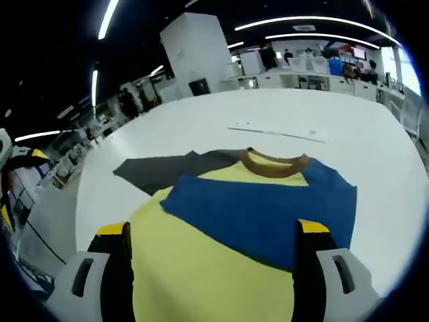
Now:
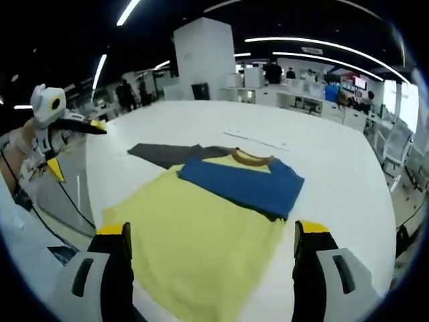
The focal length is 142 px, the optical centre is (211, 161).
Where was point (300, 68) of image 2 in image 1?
[296, 48]
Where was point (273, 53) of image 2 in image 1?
[266, 37]
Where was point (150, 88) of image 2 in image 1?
[150, 94]
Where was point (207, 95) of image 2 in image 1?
[207, 90]
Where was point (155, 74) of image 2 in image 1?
[153, 80]
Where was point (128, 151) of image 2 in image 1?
[114, 172]
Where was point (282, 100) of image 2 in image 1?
[286, 82]
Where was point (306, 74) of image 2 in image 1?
[304, 53]
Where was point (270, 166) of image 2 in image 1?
[305, 174]
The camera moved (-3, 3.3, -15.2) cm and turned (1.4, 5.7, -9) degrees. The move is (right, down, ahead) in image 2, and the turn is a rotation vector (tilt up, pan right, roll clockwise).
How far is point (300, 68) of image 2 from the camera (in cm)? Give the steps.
In image 1: (296, 48)
Lens distortion: too large to triangulate
Depth by eye ≈ 399.0 cm
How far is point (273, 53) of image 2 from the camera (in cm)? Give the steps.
In image 1: (266, 37)
Lens distortion: too large to triangulate
Depth by eye ≈ 419.3 cm
